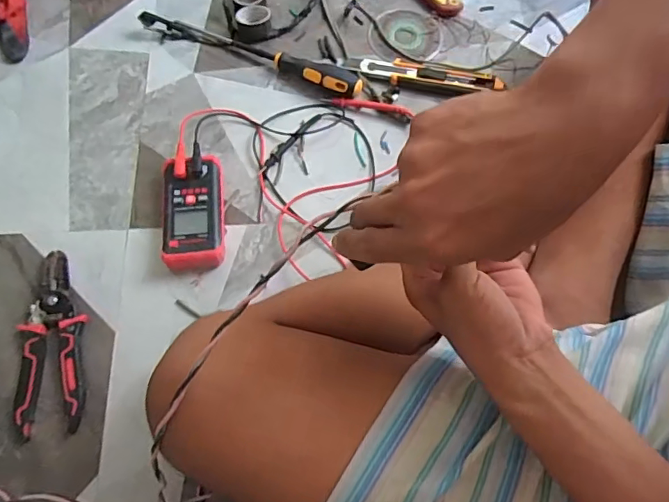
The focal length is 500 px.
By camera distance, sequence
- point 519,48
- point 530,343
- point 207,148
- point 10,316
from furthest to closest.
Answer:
point 519,48 > point 207,148 > point 10,316 > point 530,343

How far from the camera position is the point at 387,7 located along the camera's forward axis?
2.153 feet

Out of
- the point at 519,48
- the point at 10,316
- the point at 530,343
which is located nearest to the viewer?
the point at 530,343

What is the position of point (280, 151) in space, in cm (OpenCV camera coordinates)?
(-6.1, -11.2, 56.4)

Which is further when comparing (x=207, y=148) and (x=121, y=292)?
(x=207, y=148)

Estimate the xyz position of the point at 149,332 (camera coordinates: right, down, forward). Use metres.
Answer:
(-0.179, 0.079, 0.483)

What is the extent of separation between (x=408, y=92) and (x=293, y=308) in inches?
13.33

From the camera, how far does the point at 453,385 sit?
1.113 feet

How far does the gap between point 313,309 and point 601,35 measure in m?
0.262

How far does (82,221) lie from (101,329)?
0.123 m

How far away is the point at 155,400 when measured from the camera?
0.348m

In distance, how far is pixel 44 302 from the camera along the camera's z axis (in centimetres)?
48.4

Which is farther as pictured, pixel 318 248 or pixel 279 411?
pixel 318 248

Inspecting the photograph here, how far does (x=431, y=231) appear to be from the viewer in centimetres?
23.3

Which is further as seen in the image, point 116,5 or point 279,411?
point 116,5

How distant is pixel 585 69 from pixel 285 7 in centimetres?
52.6

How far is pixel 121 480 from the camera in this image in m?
0.428

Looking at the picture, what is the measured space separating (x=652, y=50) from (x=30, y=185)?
576 mm

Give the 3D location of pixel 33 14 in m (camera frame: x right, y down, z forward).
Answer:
(-0.380, -0.297, 0.629)

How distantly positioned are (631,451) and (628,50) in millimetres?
215

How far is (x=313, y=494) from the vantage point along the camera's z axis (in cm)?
31.2

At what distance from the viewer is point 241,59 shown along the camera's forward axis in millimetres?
618

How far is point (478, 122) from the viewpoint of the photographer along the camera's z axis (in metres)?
0.228
